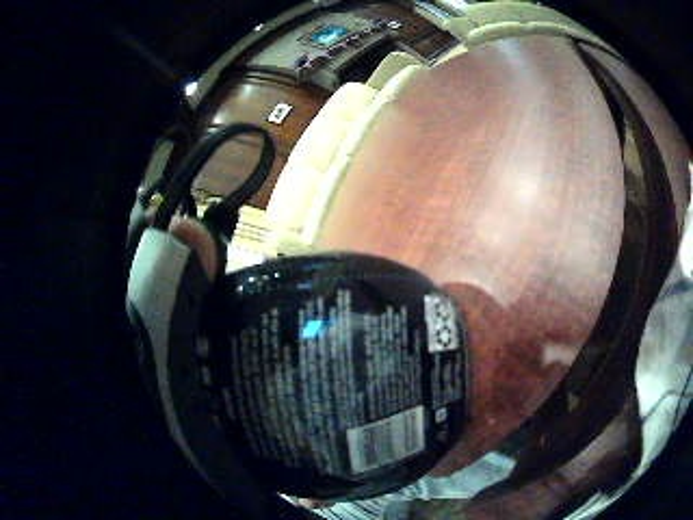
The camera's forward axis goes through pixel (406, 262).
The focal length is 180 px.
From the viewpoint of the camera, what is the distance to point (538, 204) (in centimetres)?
6.8

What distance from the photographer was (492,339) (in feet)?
0.23

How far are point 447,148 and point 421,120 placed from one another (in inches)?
4.28

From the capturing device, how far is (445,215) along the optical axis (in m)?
0.11

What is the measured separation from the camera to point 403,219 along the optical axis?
146mm

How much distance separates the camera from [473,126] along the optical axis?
0.375 feet

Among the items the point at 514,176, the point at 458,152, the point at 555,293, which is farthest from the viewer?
the point at 458,152

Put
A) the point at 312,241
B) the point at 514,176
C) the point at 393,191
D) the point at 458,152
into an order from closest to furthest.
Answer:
the point at 514,176 < the point at 458,152 < the point at 393,191 < the point at 312,241

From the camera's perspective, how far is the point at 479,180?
98 millimetres

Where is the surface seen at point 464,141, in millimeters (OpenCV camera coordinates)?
(47, -98, 117)

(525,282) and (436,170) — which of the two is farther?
(436,170)

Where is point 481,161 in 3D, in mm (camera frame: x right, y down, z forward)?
(51, -68, 100)

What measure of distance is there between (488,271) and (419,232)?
0.203 feet

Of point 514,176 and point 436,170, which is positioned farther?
point 436,170

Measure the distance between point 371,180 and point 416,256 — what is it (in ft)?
0.55

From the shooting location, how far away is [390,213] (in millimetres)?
164

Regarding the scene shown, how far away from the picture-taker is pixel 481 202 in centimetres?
9.3

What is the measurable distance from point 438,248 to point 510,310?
5.8cm

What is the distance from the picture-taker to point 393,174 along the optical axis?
188 millimetres

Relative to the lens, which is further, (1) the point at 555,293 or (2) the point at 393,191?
(2) the point at 393,191

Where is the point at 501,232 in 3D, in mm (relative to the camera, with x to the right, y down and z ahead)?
(48, -15, 80)

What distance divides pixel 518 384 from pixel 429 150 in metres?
0.19

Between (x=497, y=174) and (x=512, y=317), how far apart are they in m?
0.08
